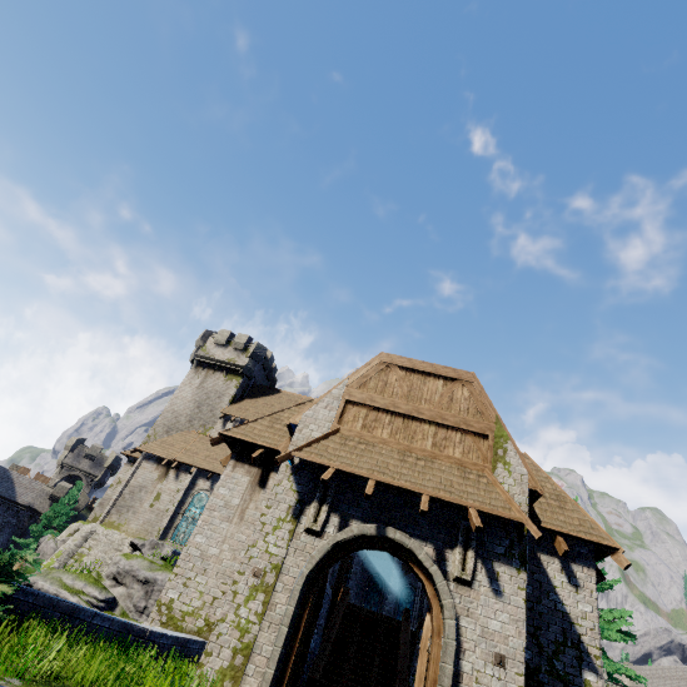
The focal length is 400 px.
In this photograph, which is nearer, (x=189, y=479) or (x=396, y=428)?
(x=396, y=428)

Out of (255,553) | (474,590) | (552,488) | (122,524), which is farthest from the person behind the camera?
(122,524)

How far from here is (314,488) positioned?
10.7m

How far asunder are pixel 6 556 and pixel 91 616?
95.8 inches

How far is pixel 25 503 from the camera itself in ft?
155

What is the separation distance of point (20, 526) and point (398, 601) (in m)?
42.1

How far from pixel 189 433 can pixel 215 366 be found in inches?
320

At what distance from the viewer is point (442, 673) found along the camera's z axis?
26.8 ft

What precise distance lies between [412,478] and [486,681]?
3.99 metres

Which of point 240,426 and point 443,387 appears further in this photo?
point 240,426

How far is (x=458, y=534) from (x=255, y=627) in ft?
16.2

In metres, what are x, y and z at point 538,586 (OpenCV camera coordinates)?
(5.63, 7.03, 11.65)

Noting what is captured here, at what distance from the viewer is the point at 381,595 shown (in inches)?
1467

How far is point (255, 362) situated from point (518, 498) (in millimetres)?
35029

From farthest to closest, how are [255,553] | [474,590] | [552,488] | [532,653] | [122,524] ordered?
[122,524]
[552,488]
[532,653]
[255,553]
[474,590]

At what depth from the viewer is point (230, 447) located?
15305mm

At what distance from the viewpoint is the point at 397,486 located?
9.80 meters

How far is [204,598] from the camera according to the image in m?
11.9

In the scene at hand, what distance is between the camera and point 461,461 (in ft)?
35.6

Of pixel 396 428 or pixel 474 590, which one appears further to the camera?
pixel 396 428

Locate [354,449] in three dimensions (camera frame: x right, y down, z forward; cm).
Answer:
(33, 291, 1088)

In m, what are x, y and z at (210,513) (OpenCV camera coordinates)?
(-4.25, 5.56, 13.34)

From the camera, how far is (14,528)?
152 feet
